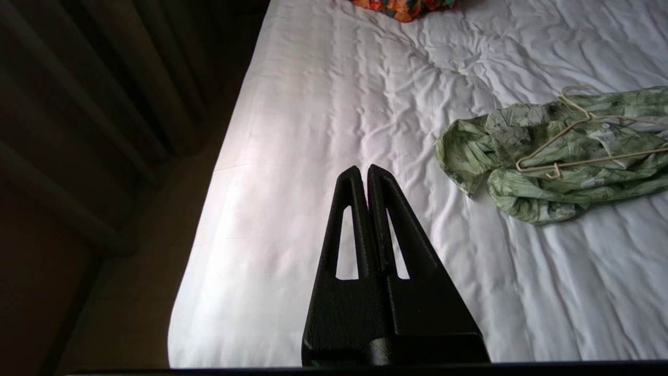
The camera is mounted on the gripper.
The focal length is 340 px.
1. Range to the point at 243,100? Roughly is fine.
32 in, roughly.
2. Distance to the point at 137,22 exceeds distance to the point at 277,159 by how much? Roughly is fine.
Approximately 14 in.
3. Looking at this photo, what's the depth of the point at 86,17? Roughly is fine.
Roughly 37 in from the viewpoint.
